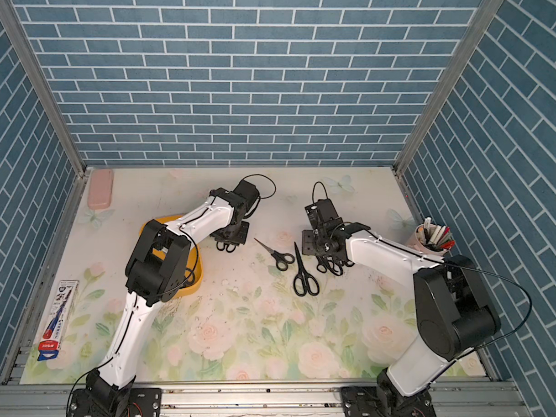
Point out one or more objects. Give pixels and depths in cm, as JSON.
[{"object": "pink pencil case", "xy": [100, 189], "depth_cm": 113.6}]
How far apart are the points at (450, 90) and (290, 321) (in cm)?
82.4
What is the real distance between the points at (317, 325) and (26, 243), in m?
0.822
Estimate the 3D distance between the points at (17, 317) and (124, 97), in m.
0.697
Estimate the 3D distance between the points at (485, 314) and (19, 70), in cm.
116.9
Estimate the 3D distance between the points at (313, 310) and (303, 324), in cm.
4.8
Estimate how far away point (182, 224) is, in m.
0.639
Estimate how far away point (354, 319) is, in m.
0.886
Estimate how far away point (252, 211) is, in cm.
90.4
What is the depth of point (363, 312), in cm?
89.6
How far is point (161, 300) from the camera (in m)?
0.593
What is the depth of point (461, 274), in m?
0.492
